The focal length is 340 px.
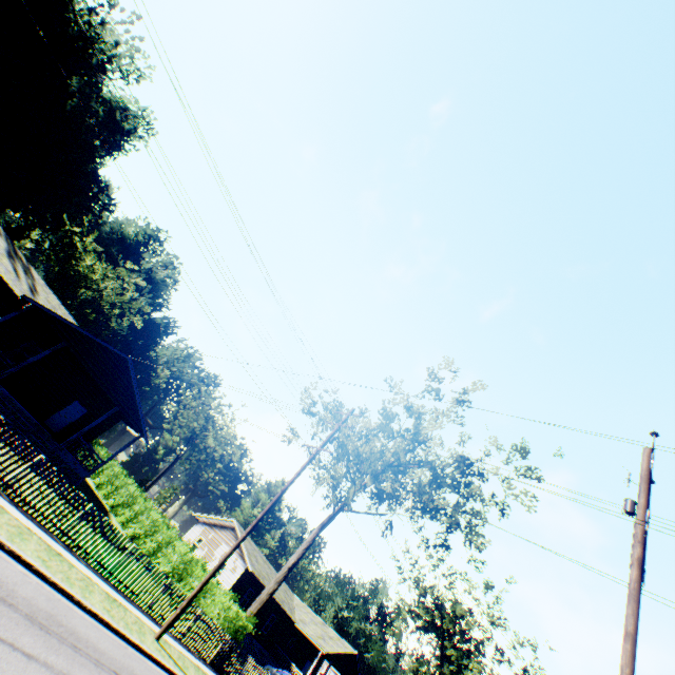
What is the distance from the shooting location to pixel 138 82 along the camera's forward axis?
53188mm

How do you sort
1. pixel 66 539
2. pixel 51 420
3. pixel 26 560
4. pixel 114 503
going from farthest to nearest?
1. pixel 114 503
2. pixel 51 420
3. pixel 66 539
4. pixel 26 560

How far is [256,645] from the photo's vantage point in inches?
1304

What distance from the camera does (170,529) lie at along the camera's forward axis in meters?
23.5

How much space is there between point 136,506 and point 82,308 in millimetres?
47814

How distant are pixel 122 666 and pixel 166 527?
17353 mm

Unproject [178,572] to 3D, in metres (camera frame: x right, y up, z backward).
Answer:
(-9.47, -14.00, -20.14)

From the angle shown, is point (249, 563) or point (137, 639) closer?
point (137, 639)

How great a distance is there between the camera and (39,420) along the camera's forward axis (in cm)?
2167

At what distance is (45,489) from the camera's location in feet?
36.2

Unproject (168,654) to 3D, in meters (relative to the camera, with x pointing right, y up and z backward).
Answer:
(-5.78, -10.83, -11.53)

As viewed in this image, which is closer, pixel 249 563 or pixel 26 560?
pixel 26 560

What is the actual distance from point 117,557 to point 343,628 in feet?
255

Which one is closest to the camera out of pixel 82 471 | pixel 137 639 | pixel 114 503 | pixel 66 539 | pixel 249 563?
pixel 137 639

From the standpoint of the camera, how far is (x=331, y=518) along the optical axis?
2320 cm

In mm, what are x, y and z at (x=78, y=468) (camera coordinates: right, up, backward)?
(-15691, -7958, -20453)

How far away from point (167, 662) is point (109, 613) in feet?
9.25

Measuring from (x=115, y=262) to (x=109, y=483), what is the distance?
176 feet

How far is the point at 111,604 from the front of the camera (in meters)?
10.5

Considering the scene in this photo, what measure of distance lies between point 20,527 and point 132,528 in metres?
18.7

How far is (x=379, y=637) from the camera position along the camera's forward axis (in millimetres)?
67562

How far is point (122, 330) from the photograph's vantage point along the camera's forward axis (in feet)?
197

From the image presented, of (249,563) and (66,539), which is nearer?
(66,539)
